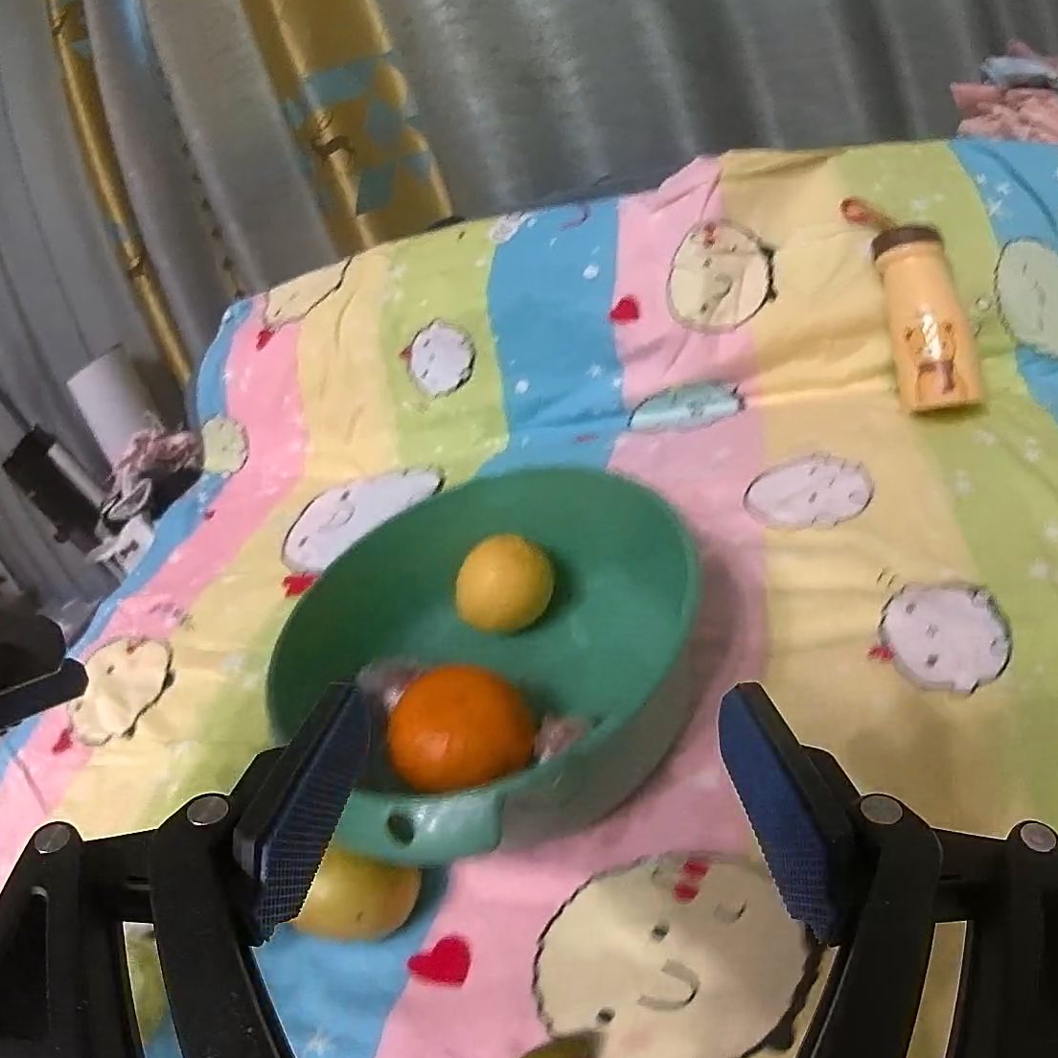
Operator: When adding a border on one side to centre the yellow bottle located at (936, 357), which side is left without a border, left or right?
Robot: left
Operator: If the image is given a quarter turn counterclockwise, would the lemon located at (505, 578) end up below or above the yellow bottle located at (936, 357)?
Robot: below
